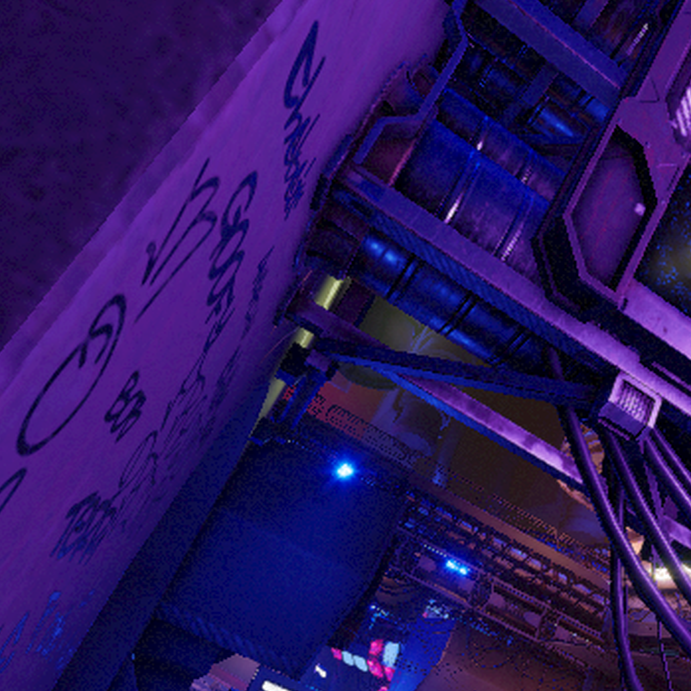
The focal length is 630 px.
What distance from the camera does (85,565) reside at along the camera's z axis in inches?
138

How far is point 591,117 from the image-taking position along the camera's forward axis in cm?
591

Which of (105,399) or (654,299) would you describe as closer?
(105,399)

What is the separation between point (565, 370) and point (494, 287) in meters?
1.17

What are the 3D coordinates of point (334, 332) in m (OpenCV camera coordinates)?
(-0.07, -0.08, 5.86)

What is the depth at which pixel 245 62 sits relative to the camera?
1863 millimetres

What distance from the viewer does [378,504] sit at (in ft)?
63.1

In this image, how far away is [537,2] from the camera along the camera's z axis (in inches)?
200

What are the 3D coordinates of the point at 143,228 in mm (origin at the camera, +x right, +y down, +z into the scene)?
(-480, -268, 1733)

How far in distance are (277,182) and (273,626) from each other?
1908 centimetres

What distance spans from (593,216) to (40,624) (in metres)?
3.57

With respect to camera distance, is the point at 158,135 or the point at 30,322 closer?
the point at 30,322

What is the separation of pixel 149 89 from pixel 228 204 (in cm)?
65

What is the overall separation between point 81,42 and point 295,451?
18.0 meters

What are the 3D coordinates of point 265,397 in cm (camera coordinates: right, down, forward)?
(-143, 106, 1224)

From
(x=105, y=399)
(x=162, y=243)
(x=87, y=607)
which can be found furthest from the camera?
(x=87, y=607)

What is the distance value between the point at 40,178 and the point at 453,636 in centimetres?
4102

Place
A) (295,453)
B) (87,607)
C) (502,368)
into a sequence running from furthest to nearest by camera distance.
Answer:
(295,453) → (502,368) → (87,607)

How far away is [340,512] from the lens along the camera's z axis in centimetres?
1889

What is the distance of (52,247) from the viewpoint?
155cm

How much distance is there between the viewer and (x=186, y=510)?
1728 centimetres

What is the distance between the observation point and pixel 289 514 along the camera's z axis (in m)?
18.6

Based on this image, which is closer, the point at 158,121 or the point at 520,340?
the point at 158,121
